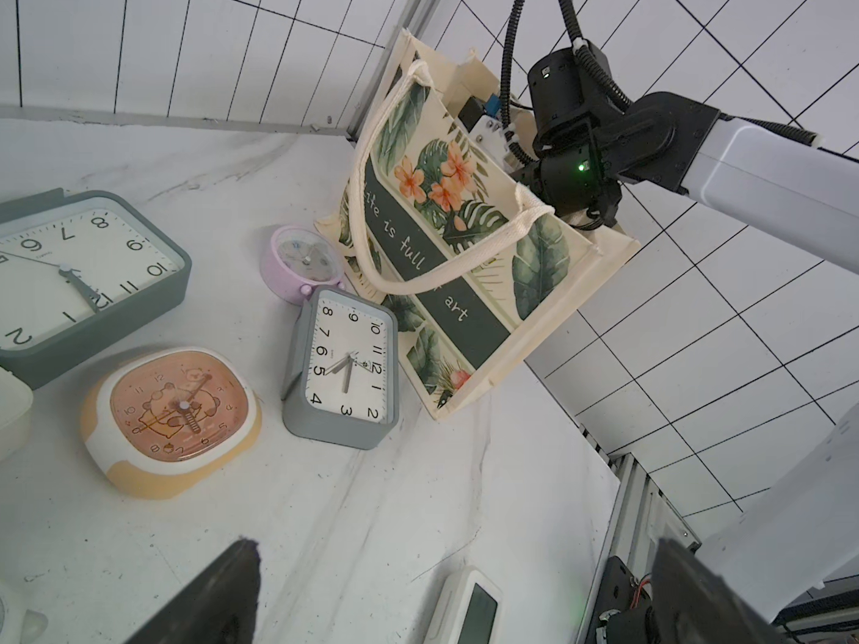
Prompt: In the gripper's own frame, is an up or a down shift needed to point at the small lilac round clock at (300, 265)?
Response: In the gripper frame, the vertical direction toward the small lilac round clock at (300, 265) is down.

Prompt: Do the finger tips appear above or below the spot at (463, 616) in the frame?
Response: In the frame, the finger tips are above the spot at (463, 616).

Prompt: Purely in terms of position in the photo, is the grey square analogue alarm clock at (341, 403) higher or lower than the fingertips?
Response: The grey square analogue alarm clock at (341, 403) is higher in the photo.

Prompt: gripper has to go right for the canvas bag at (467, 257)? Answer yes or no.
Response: Yes

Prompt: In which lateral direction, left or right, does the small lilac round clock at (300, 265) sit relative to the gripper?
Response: Left, no doubt.

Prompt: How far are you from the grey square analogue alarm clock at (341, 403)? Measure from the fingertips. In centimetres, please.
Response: The grey square analogue alarm clock at (341, 403) is 28.7 cm away.

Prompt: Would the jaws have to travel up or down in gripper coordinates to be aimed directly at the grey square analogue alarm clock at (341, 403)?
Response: To aim directly at the grey square analogue alarm clock at (341, 403), the end effector must shift, in its own frame, down.

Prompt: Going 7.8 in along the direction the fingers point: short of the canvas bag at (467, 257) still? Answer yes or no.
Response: Yes

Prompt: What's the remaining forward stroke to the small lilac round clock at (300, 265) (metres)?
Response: 0.355 m in the pointing direction.

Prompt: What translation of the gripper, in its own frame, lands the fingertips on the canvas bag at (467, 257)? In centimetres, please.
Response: The fingertips will meet the canvas bag at (467, 257) after a gripper-frame move of 2.0 cm right, 2.7 cm down and 28.6 cm forward.

